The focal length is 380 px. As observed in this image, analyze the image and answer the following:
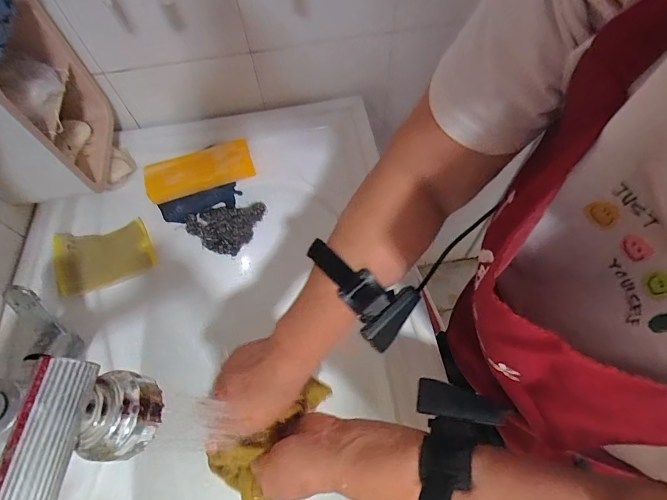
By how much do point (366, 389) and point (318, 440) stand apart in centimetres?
17.2

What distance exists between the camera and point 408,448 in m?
0.283

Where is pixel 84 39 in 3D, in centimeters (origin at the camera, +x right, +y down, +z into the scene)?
(-30.4, -25.8, 46.2)

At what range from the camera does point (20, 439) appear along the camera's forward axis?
16.6 cm

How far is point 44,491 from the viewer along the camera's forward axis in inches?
6.51

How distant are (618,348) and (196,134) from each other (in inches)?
22.40

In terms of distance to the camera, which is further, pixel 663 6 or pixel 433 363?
pixel 433 363

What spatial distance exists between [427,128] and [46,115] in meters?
0.406

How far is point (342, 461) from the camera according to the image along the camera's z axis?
292 millimetres

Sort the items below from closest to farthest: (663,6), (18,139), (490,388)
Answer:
(663,6) < (18,139) < (490,388)

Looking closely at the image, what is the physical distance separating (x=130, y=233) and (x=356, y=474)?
42.3 centimetres

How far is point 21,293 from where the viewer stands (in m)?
0.352

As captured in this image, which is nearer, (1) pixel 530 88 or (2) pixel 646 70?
(2) pixel 646 70

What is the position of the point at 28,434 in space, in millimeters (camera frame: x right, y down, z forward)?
(-135, 82, 167)

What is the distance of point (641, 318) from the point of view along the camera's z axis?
0.633 feet

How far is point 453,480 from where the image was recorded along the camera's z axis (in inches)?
10.21

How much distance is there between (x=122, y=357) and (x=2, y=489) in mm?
334

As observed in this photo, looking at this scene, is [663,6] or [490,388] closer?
[663,6]

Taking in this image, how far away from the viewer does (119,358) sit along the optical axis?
464 millimetres

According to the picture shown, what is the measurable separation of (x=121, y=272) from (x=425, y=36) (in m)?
0.536

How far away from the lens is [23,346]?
0.387m

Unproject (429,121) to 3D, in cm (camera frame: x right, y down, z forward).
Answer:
(7.2, -9.7, 28.4)

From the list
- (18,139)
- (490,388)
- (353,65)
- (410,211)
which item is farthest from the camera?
(490,388)
